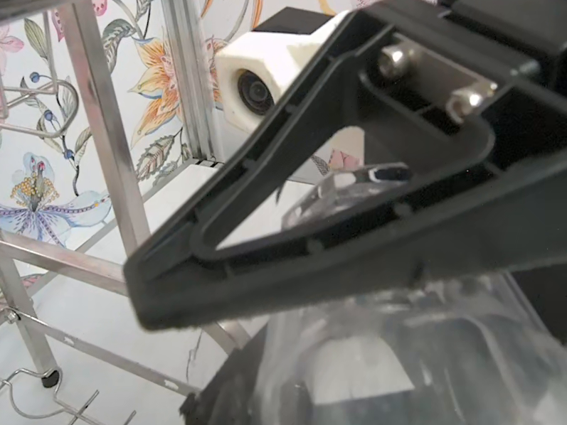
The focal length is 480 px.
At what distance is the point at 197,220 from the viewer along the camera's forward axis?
0.10 metres

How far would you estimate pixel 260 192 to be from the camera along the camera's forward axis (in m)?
0.10

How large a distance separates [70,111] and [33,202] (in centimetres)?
11.7

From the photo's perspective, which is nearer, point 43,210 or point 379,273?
point 379,273

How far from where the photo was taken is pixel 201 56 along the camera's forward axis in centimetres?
73.6

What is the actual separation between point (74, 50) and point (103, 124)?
0.04 m

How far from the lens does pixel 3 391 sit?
44.0cm

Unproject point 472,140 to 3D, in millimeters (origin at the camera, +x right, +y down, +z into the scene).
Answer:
(33, -12, 85)

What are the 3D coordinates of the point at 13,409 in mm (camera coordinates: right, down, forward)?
(-230, 153, 424)

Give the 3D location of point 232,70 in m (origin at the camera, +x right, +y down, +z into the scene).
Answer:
(-0.020, -0.052, 0.180)

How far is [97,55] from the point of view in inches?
8.86

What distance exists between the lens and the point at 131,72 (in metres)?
0.67

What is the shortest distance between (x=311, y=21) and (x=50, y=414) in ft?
1.26

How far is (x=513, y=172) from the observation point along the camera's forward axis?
7.5cm

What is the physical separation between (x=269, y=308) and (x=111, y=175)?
199 mm

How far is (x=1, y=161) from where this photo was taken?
543 mm

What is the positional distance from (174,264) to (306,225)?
25mm

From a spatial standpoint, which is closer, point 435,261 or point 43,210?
point 435,261

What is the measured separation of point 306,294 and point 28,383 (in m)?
0.45

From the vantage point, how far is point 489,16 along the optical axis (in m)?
0.10
